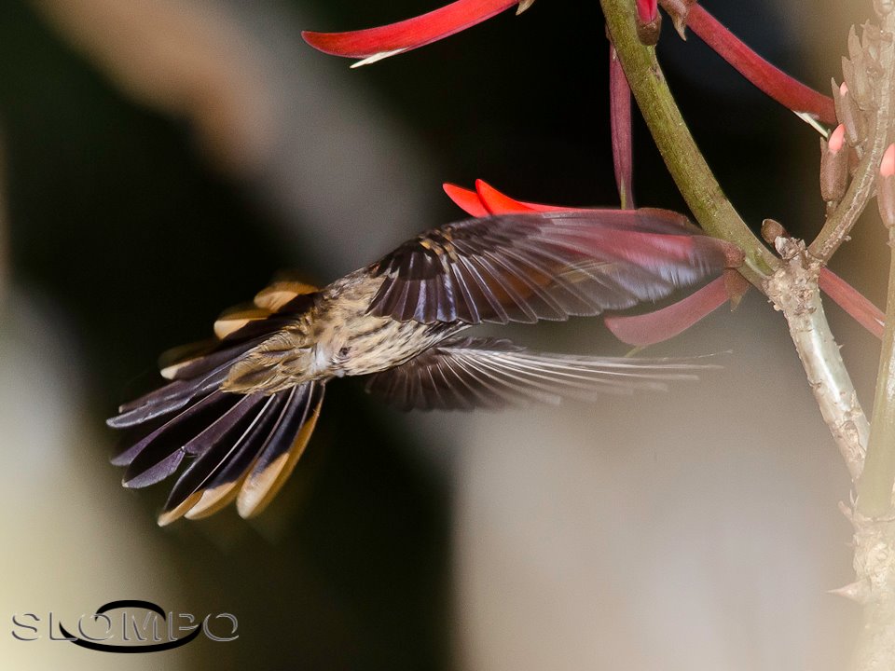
From where the picture was taken, the hummingbird at x=406, y=343 is about 20.6 centimeters away.
